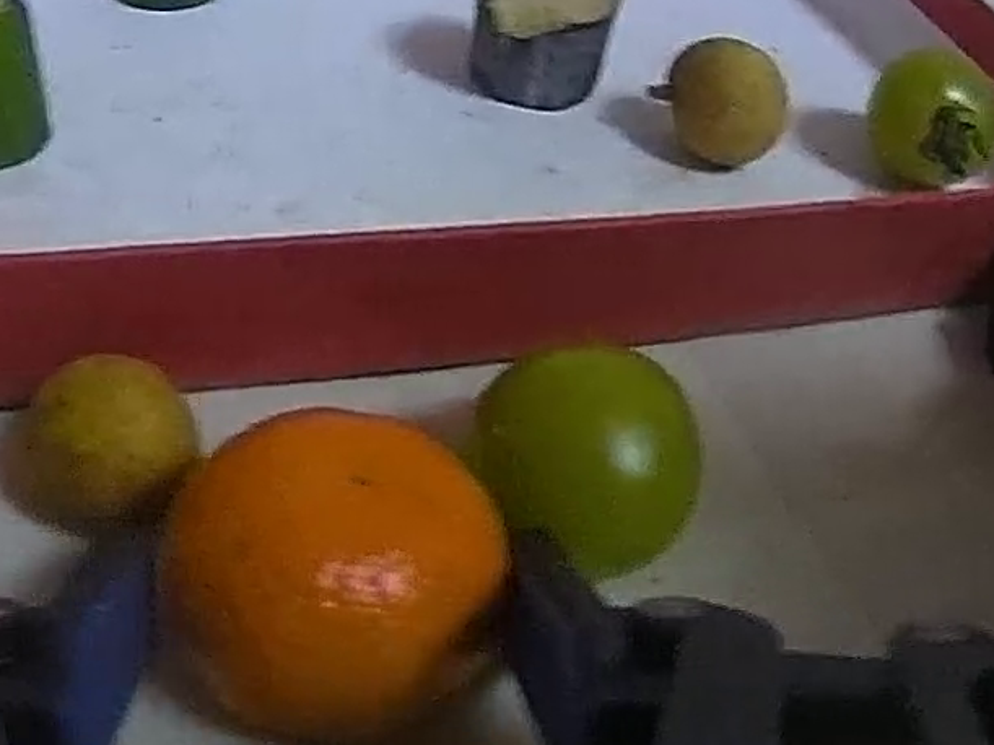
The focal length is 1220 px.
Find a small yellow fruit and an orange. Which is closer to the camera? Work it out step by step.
Small yellow fruit: at (109, 443), depth ≈ 16.5 cm
Orange: at (337, 573), depth ≈ 12.7 cm
Depths: 12.7 < 16.5
Closer to the camera: orange
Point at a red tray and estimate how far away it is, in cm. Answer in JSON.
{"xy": [207, 329], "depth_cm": 19.1}
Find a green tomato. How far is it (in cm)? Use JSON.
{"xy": [934, 117], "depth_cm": 25.6}
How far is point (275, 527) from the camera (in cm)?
13.0
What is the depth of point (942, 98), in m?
0.257
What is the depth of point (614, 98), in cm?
29.7
